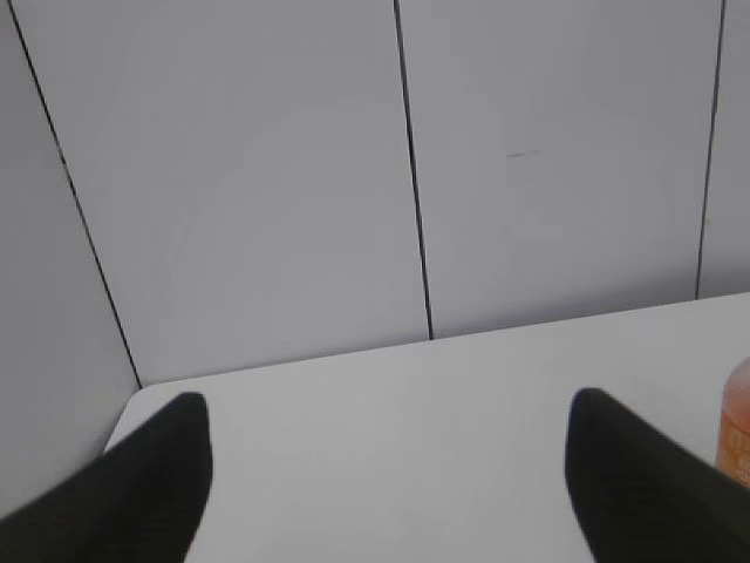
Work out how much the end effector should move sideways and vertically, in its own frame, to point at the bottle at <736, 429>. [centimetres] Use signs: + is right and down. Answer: (+20.5, +13.5)
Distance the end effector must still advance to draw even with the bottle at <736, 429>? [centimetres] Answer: 18.1
